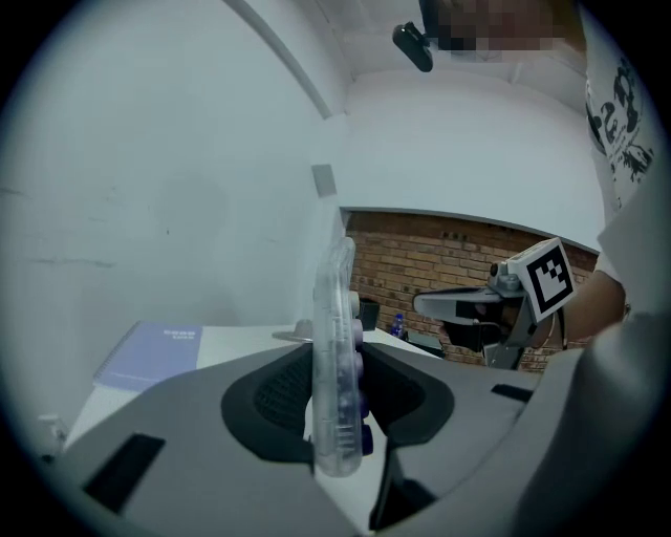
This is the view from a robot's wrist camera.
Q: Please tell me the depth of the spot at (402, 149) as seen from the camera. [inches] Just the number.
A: 41.2
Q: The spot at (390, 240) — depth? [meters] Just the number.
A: 1.227
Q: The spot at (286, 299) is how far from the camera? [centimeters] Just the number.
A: 105.7
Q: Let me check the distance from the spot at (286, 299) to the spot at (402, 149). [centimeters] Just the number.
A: 145.6
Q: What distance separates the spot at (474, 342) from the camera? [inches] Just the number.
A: 6.8
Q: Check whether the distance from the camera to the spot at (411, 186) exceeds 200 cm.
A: no
